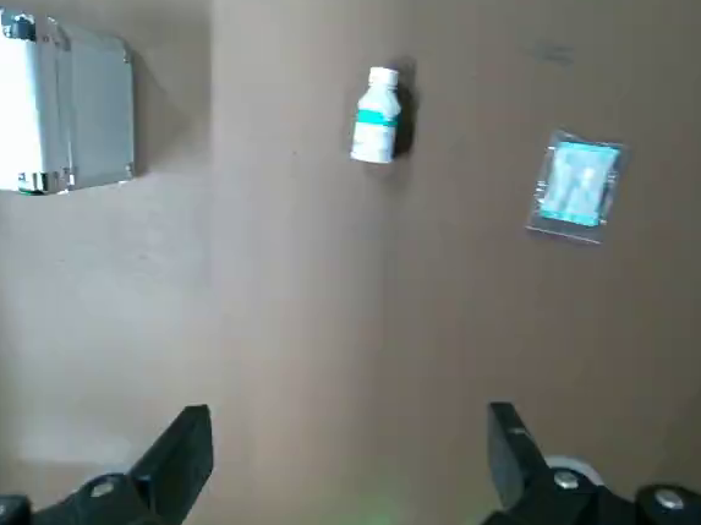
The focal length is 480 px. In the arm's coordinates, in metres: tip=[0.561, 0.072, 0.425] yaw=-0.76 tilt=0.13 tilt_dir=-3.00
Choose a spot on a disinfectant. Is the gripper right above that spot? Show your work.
Disinfectant: pixel (379, 105)
Spot straight below the gripper: (402, 210)
Error right in the picture ≈ -0.022 m
Error up in the picture ≈ 0.119 m
Picture right, in the arm's axes = (cos(yaw), sin(yaw)) = (cos(-0.76), sin(-0.76)) = (0.725, -0.689)
Picture up, in the arm's axes = (-sin(yaw), cos(yaw)) = (0.689, 0.725)
Move = error right × picture right + error up × picture up = -0.022 × (0.725, -0.689) + 0.119 × (0.689, 0.725) = (0.066, 0.101) m
Goal = tip + move = (0.561, 0.072) + (0.066, 0.101) = (0.627, 0.173) m
Distance to move = √(0.066² + 0.101²) = 0.121 m
Lined up (within 0.02 m)? 0.121 ≥ 0.02, so no
